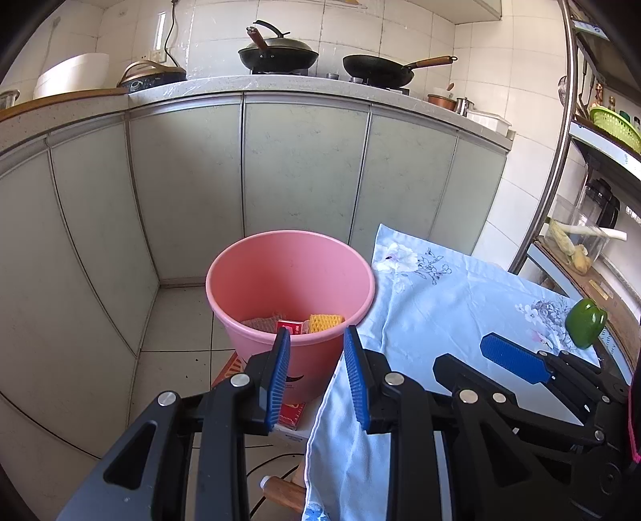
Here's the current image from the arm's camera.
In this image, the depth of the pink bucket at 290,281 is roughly 45.3 cm.
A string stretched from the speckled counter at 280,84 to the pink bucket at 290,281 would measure 55.1 cm.
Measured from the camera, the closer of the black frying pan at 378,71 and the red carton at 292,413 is the red carton.
